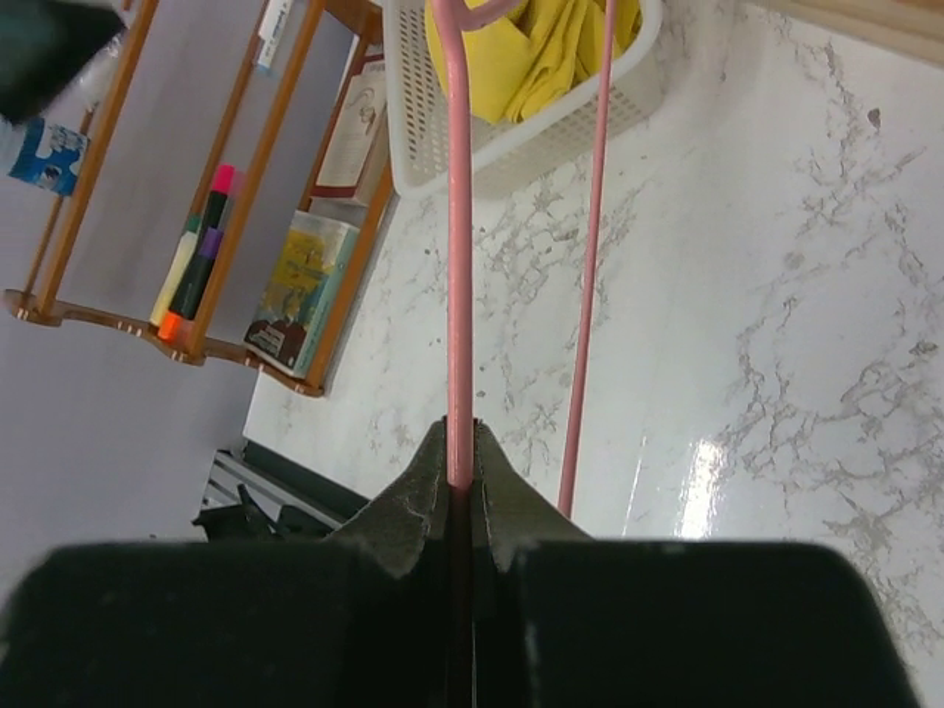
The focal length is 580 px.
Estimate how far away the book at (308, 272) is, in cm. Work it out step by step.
Real size: about 19.7 cm
Opposite edges: (272, 363), (330, 218)
Apparent size = sqrt((330 - 272)^2 + (363 - 218)^2) = 156 px
Distance from the camera = focal length * real size / apparent size = 580 * 19.7 / 156 = 73.2 cm
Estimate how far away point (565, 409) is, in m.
0.492
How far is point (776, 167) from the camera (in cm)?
42.1
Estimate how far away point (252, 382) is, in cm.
87.2
